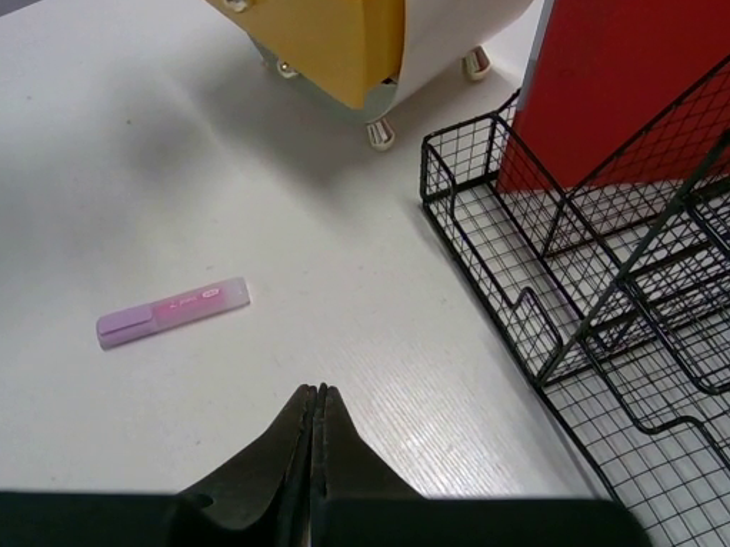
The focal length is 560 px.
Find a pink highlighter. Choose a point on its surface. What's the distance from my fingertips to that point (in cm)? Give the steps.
Where the fingertips would meet: at (318, 400), depth ≈ 14.9 cm
Pink highlighter: at (149, 319), depth ≈ 42.1 cm
Ahead = object depth - fingertip depth = 42.1 - 14.9 = 27.2 cm
Right of the fingertips ≈ -13.9 cm
Down from the fingertips ≈ -3.1 cm
Total distance = √(ahead² + right² + down²) = √(27.2² + (-13.9)² + (-3.1)²) = 30.7 cm
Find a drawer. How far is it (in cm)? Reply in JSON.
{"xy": [339, 36], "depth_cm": 36.0}
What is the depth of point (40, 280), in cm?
46.2
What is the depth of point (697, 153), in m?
0.424
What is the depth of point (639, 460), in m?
0.361
